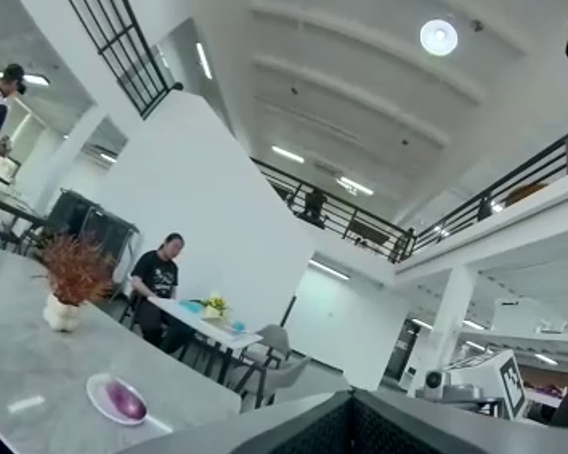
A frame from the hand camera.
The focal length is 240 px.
Weighing pixel (421,141) against pixel (133,196) for camera distance, the nearer is pixel (133,196).
In this image, pixel (381,198) is behind pixel (453,268) by roughly 15.4 ft.
In the real scene, pixel (291,92) and pixel (381,198) are separated by 13.2 ft, point to point.
Judging by eye, pixel (400,281) is 14.7 ft from the camera.
Along the camera's viewing axis, pixel (541,206) is 4.4 ft out.
Seen from the camera, pixel (291,92) lies at a depth of 20.7 ft.
